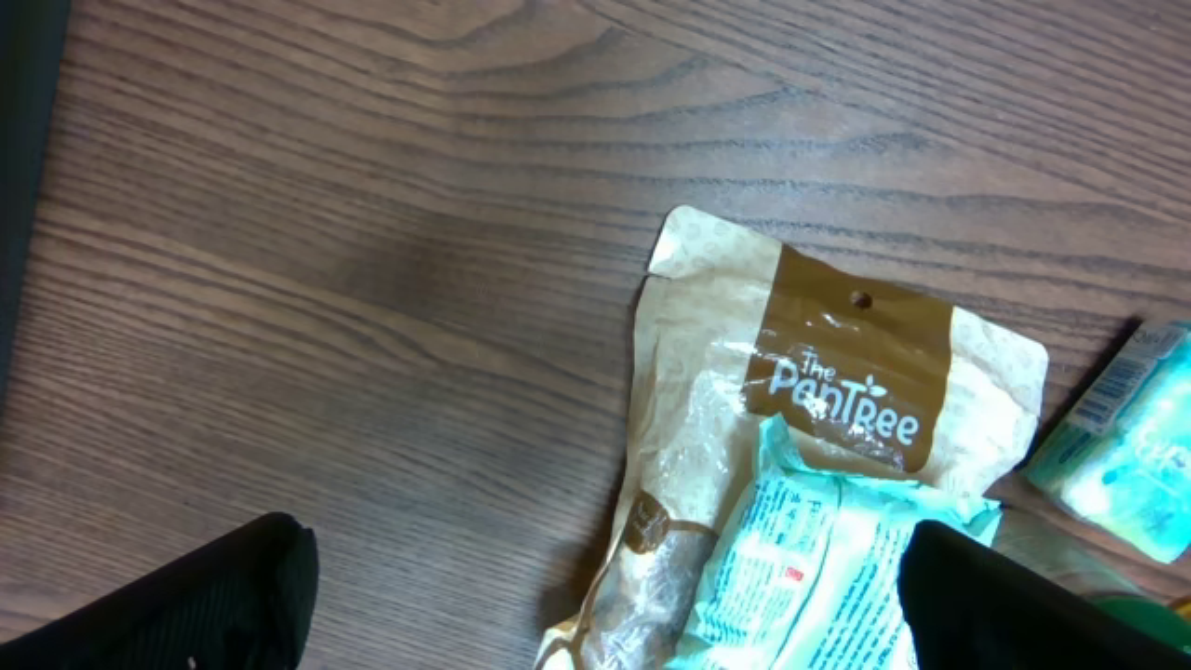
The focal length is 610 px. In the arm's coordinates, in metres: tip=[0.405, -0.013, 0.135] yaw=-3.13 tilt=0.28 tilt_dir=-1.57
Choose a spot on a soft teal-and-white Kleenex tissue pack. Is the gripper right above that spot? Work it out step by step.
Soft teal-and-white Kleenex tissue pack: at (1110, 466)
Going straight down, the gripper lands at: (593, 360)
Gap right in the image ≈ 0.184 m
Gap up in the image ≈ -0.030 m
Image right, in the arm's axes = (cos(yaw), sin(yaw)) = (cos(-3.13), sin(-3.13)) = (-1.000, -0.012)
Image up, in the arm's axes = (-sin(yaw), cos(yaw)) = (0.012, -1.000)
Move = gap right * image right + gap up * image up = 0.184 * (-1.000, -0.012) + (-0.030) * (0.012, -1.000) = (-0.184, 0.028) m
New position = tip + move = (0.405, -0.013) + (-0.184, 0.028) = (0.221, 0.015) m
Length of the move = sqrt((-0.184)^2 + 0.028^2) = 0.186 m
Lined up (within 0.02 m)? 0.186 >= 0.02, so no
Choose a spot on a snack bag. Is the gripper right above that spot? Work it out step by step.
Snack bag: at (899, 382)
Going straight down, the gripper lands at: (593, 360)
Gap right in the image ≈ 0.107 m
Gap up in the image ≈ -0.001 m
Image right, in the arm's axes = (cos(yaw), sin(yaw)) = (cos(-3.13), sin(-3.13)) = (-1.000, -0.012)
Image up, in the arm's axes = (-sin(yaw), cos(yaw)) = (0.012, -1.000)
Move = gap right * image right + gap up * image up = 0.107 * (-1.000, -0.012) + (-0.001) * (0.012, -1.000) = (-0.107, 0.000) m
New position = tip + move = (0.405, -0.013) + (-0.107, 0.000) = (0.298, -0.013) m
Length of the move = sqrt((-0.107)^2 + 0.000^2) = 0.107 m
Lined up (within 0.02 m)? 0.107 >= 0.02, so no
